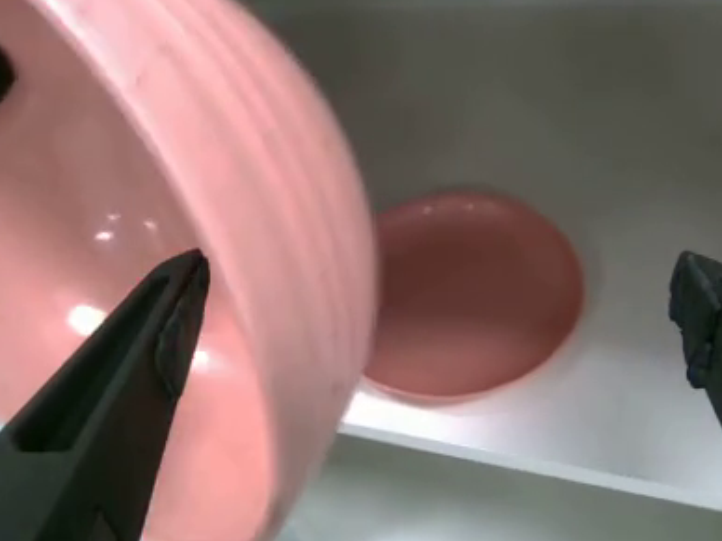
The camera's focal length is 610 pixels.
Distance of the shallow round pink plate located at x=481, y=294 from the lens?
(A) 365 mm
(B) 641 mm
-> (A) 365 mm
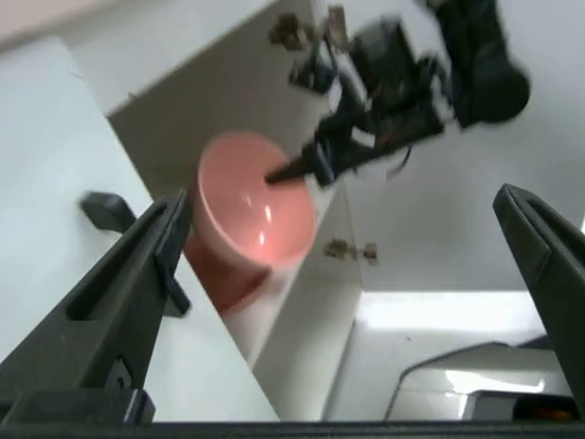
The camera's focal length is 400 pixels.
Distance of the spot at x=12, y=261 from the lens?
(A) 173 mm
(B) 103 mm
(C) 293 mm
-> (A) 173 mm
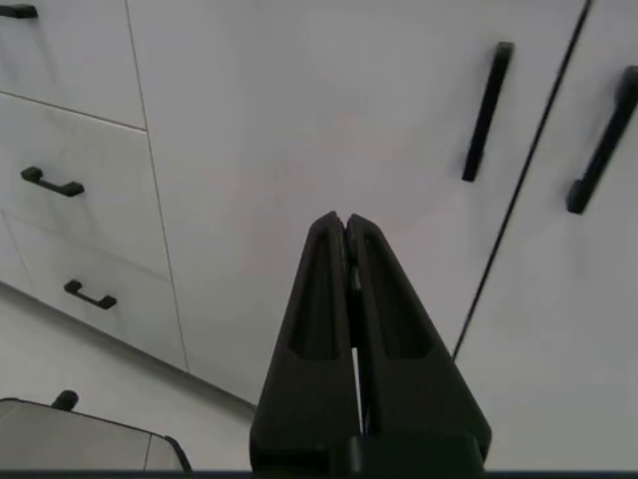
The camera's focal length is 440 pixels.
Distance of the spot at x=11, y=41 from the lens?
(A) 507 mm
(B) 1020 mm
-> (A) 507 mm
